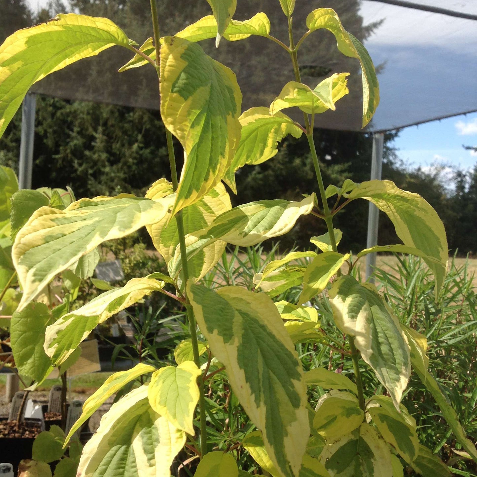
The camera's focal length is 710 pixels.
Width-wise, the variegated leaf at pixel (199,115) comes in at five centimetres.
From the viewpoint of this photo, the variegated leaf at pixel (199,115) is forty-four centimetres away.
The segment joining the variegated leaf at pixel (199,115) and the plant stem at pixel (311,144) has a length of fourteen centimetres.
